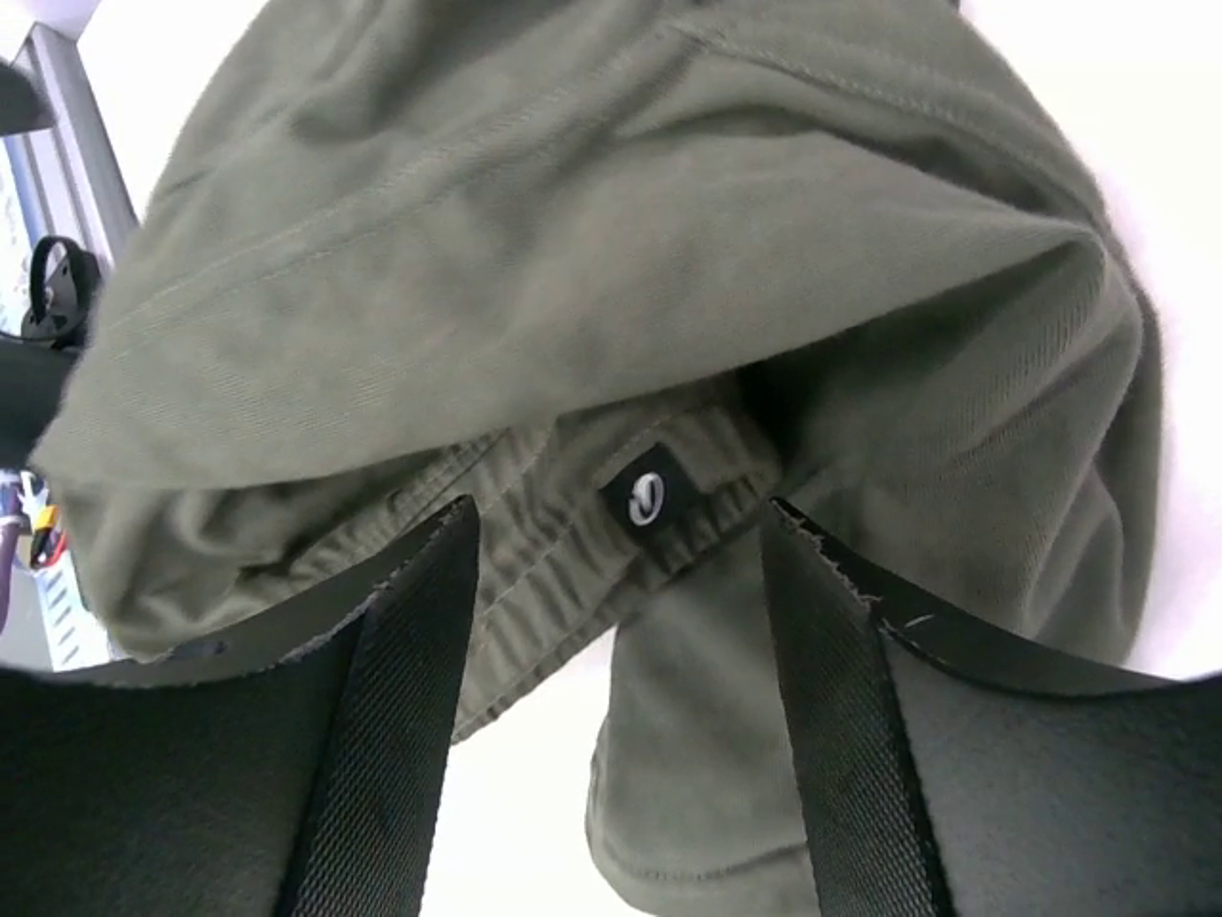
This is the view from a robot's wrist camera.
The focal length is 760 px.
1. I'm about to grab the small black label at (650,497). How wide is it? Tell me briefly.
The true width of the small black label at (650,497) is 1.7cm.
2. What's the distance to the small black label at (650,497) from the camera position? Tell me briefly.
From the lens, the small black label at (650,497) is about 15.2cm away.
